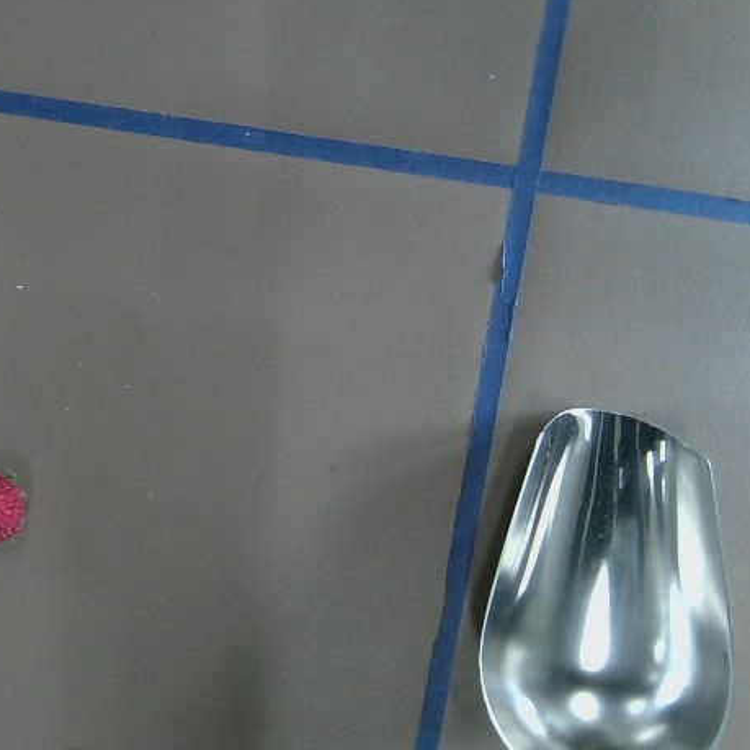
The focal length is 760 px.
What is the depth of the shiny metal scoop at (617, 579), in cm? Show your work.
Physical size ≈ 9.5 cm
Edge pixels: (494, 579), (724, 579)
Apparent size = 724 - 494 = 230 px
Distance = focal length * physical size / apparent size = 760 * 9.5 / 230 = 31.4 cm
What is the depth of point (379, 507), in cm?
33.4
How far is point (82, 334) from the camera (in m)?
0.340
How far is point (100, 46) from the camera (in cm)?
33.6
